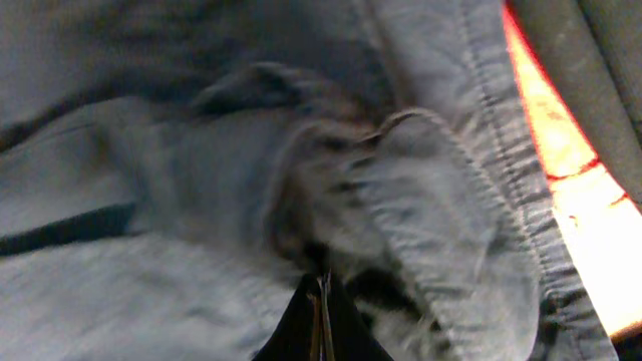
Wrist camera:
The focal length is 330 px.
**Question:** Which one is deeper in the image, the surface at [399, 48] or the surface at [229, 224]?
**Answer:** surface at [229, 224]

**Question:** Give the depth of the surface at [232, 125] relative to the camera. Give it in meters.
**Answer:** 0.130

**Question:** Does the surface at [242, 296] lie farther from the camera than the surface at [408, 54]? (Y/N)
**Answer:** Y.

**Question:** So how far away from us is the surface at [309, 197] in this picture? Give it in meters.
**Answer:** 0.135

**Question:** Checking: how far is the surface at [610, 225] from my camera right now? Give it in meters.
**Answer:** 0.143

